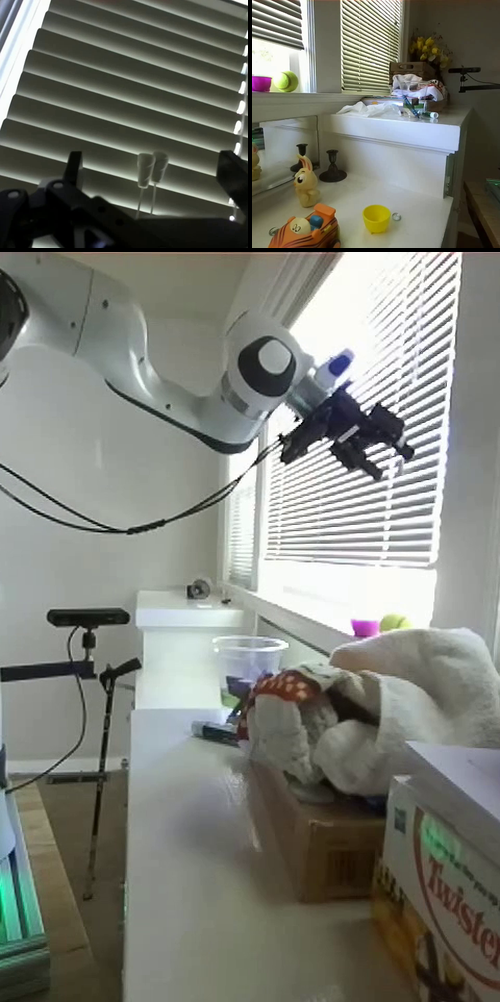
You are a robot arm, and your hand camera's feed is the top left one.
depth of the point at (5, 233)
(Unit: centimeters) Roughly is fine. Approximately 8cm
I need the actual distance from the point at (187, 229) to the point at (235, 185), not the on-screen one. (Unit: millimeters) Approximately 65mm
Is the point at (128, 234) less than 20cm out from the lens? Yes
